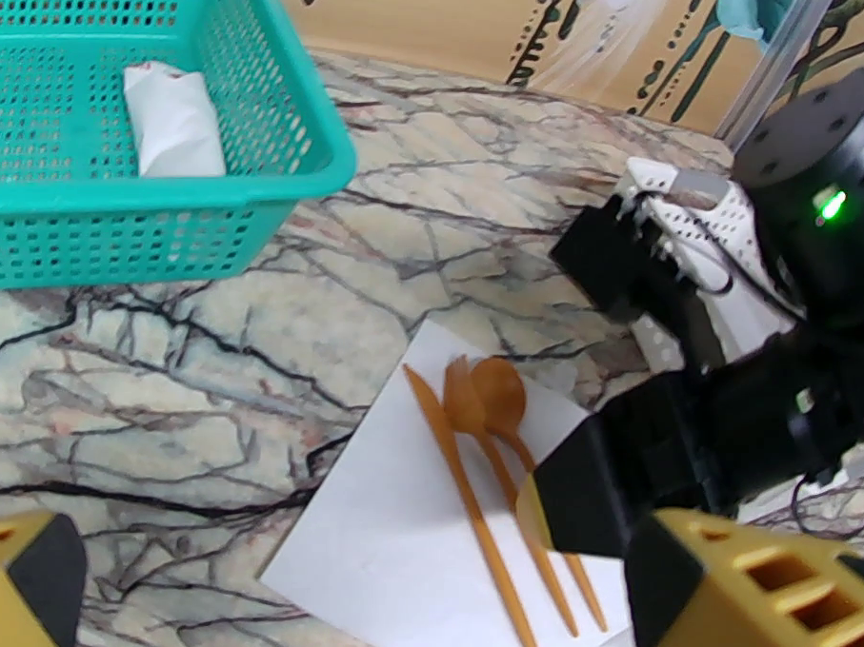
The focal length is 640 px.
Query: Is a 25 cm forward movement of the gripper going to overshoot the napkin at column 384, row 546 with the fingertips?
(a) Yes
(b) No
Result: (a)
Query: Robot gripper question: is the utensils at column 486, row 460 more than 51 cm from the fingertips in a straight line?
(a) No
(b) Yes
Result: (a)
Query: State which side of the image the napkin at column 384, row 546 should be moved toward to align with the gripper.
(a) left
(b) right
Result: (a)
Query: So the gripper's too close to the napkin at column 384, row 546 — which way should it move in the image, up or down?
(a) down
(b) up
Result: (b)
